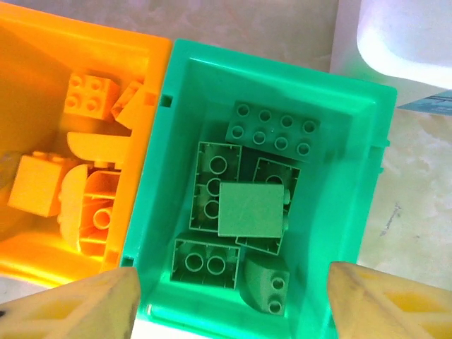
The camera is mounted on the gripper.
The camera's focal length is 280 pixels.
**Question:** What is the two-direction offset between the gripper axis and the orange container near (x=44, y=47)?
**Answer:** left: 12 cm, then up: 7 cm

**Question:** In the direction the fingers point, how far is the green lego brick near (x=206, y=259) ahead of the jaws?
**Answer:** 8 cm

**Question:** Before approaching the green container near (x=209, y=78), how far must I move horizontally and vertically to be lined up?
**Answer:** left: 1 cm, then up: 5 cm

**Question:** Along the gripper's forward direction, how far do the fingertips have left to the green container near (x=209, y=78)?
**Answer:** 11 cm

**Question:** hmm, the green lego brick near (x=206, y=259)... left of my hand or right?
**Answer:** left

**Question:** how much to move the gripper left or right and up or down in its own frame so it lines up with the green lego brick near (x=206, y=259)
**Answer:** left: 2 cm, then down: 7 cm

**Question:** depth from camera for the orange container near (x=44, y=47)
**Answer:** 18 cm

